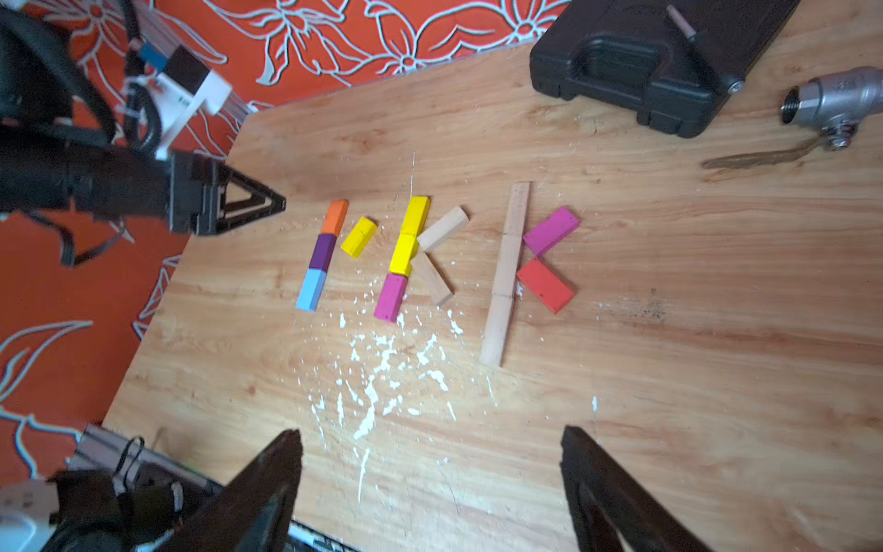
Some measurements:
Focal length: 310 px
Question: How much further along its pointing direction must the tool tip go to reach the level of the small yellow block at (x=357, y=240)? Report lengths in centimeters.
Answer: 39.4 centimeters.

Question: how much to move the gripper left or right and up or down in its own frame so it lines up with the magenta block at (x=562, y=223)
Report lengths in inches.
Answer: Right by 6.0 inches, then down by 1.3 inches.

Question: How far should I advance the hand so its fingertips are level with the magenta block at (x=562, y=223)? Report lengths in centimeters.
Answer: 29.6 centimeters.

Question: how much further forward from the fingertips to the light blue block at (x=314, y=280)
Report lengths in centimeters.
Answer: 36.8 centimeters.

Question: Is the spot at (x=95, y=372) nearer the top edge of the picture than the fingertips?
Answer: Yes.

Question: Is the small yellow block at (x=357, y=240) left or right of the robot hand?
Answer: Left.

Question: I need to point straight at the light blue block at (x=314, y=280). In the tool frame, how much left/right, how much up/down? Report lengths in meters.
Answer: Left by 0.192 meters, then down by 0.146 meters.

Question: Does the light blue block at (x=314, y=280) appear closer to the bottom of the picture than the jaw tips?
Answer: No.

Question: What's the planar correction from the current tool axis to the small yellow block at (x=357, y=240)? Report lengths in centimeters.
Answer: Left by 12.4 centimeters, then down by 9.2 centimeters.

